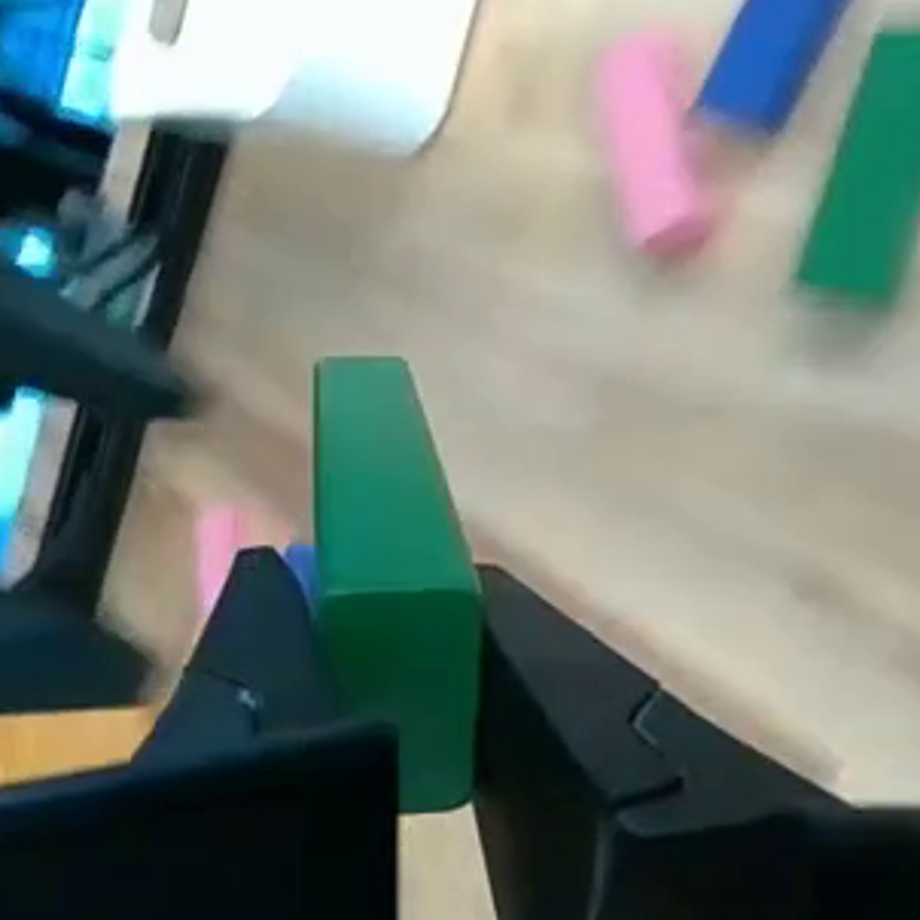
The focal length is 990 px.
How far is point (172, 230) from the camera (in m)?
0.592
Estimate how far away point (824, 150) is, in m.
0.287
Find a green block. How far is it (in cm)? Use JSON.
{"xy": [391, 574], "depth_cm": 9.0}
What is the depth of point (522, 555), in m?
0.359
